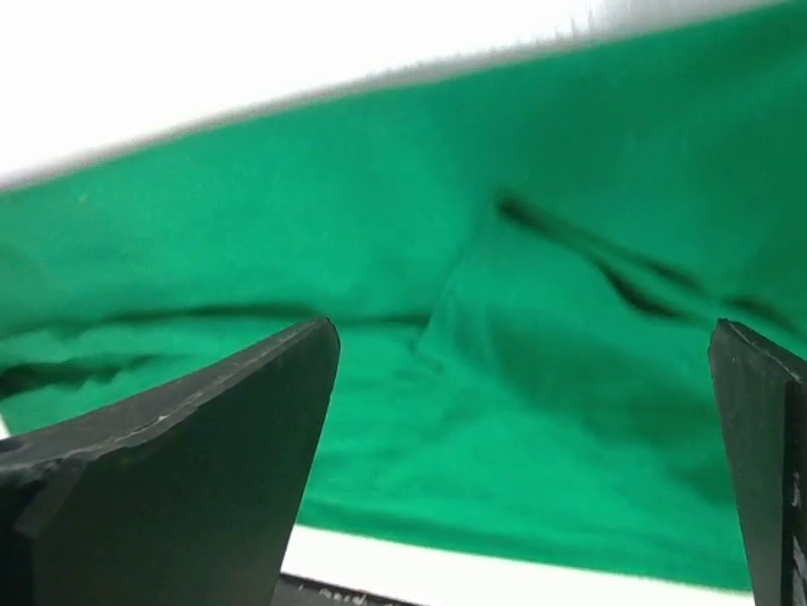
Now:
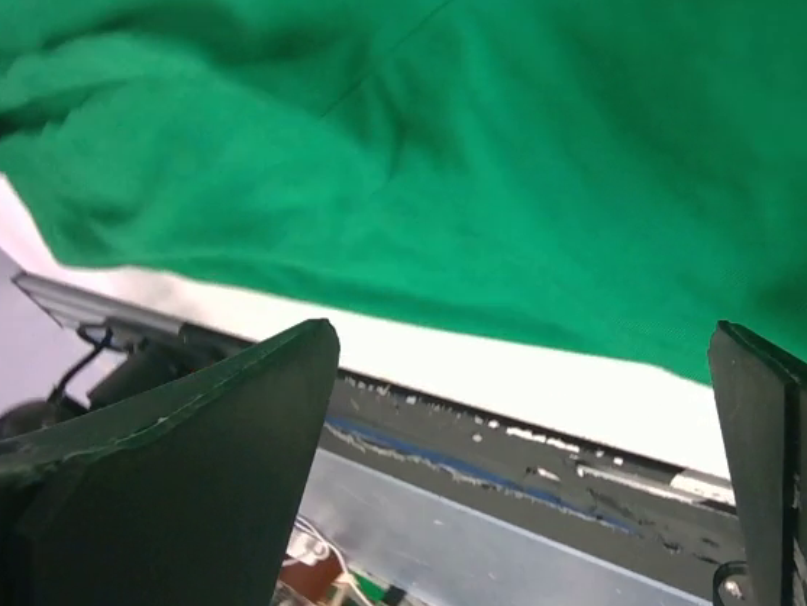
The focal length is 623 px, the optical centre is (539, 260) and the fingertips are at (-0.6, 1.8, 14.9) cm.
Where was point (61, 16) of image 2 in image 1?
[141, 300]
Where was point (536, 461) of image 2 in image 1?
out of view
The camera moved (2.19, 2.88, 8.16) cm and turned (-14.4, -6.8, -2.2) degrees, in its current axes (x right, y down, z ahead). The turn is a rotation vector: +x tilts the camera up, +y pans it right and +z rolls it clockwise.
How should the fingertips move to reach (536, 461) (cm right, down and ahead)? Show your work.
In image 1: out of view, so can't triangulate
Estimated depth: about 32.0 cm
Right of the camera = (x - centre x) * depth / focal length = (536 - 539) * 32.0 / 623 = -0.2 cm
Down from the camera = (y - centre y) * depth / focal length = (461 - 260) * 32.0 / 623 = 10.3 cm
Offset = (right, down, depth) - fingertips = (-0.2, 10.3, 32.0) - (-0.6, 1.8, 14.9) = (0.4, 8.5, 17.1) cm
Between the fingers? no
